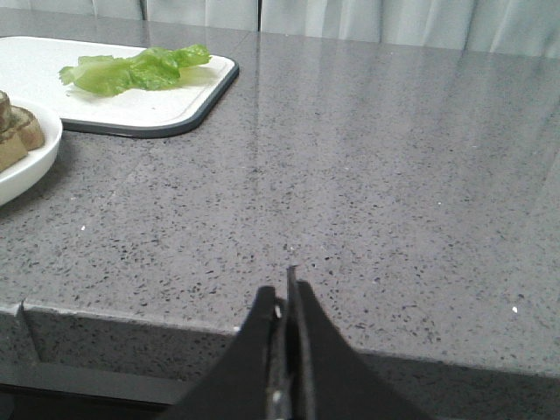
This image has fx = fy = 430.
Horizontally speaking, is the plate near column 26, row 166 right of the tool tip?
No
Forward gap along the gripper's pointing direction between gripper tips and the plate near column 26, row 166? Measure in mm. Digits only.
143
